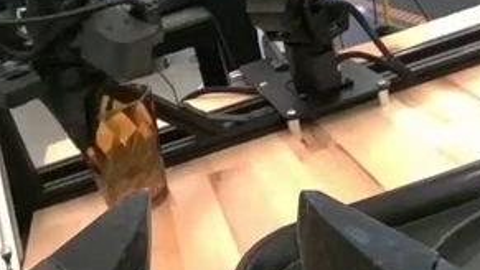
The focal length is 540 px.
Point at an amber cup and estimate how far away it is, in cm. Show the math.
Pixel: (124, 145)
Edge pixels: (86, 156), (159, 142)
Apparent span = sqrt((159 - 86)**2 + (156 - 142)**2) = 74 px
Real span ~ 6.9 cm
Depth = focal length * real span / apparent span = 540 * 6.9 / 74 = 50.4 cm
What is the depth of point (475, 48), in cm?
62.0
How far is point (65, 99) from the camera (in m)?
0.465
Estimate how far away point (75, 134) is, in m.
0.489
